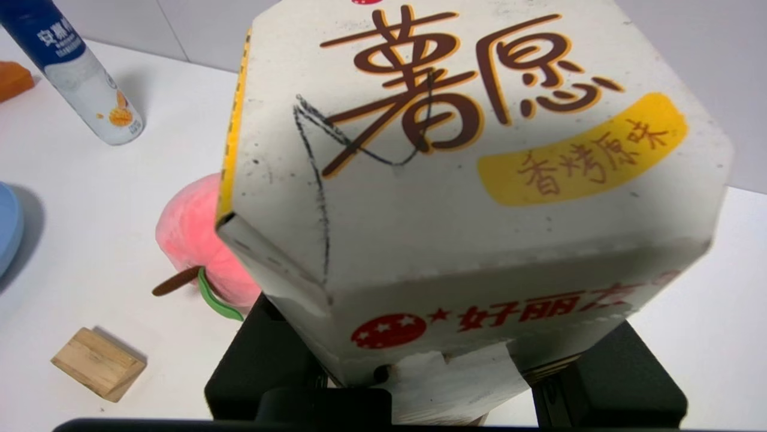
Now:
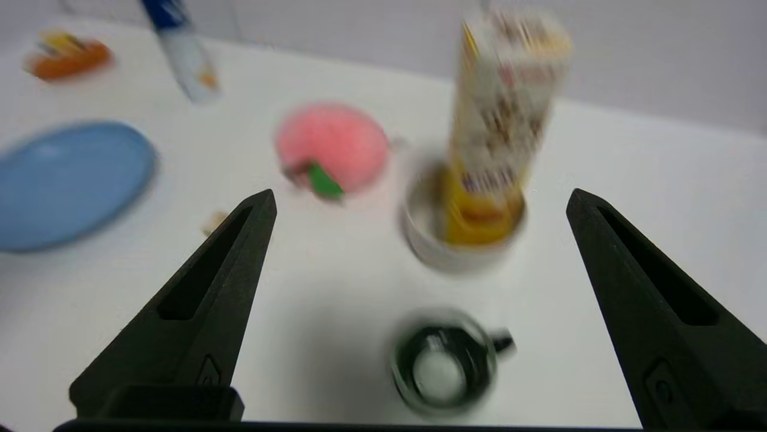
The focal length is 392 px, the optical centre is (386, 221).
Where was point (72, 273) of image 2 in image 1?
out of view
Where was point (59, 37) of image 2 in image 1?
out of view
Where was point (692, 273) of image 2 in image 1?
out of view
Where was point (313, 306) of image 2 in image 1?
out of view
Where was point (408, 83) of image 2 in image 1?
hidden
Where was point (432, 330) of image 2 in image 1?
out of view
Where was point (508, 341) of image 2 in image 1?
out of view
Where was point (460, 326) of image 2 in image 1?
out of view
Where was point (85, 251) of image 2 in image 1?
out of view
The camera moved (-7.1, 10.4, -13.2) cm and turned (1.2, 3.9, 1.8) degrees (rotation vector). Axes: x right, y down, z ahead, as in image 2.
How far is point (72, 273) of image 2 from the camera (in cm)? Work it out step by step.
In image 1: out of view, so can't triangulate
Depth ≈ 38.9 cm
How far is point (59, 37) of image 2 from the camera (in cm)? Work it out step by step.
In image 1: out of view, so can't triangulate
Depth ≈ 63.2 cm
